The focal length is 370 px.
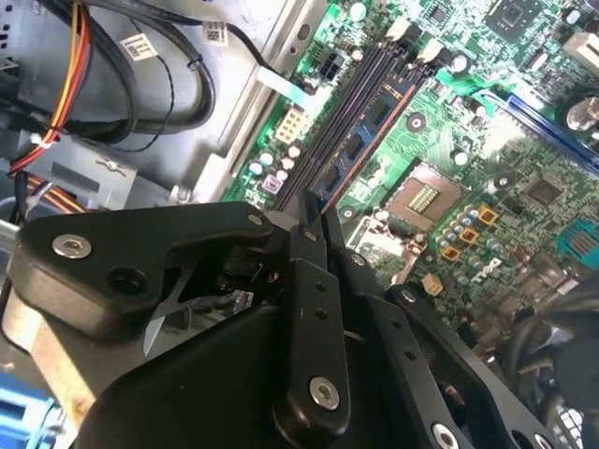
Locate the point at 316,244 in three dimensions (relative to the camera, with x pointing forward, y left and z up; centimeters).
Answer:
(12.1, -0.6, -0.7)

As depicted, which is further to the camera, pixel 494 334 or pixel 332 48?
pixel 494 334

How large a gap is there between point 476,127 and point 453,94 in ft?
0.09

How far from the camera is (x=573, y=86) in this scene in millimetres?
216

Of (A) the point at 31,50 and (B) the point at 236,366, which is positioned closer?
(B) the point at 236,366

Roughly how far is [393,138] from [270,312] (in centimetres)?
17.9

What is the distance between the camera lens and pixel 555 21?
0.652 feet

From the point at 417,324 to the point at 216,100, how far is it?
0.633ft

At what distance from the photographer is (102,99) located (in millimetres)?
236

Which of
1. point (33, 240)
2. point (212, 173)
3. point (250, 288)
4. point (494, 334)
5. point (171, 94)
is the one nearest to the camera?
point (33, 240)

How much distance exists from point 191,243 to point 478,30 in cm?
20.3

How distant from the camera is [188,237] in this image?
0.285 feet

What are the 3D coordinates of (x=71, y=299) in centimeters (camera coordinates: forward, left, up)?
(6.3, 3.9, -1.3)

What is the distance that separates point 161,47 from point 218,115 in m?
0.05

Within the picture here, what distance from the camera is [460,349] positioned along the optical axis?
0.10m

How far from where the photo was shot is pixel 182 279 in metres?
0.10

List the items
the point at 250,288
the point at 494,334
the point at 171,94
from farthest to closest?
the point at 494,334 > the point at 171,94 > the point at 250,288

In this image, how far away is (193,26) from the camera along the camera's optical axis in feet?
0.70

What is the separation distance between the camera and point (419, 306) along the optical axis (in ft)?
0.37

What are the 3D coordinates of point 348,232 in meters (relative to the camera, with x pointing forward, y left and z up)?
(0.268, -0.036, -0.006)

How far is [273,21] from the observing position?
0.21 meters

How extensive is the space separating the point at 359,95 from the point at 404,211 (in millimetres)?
88
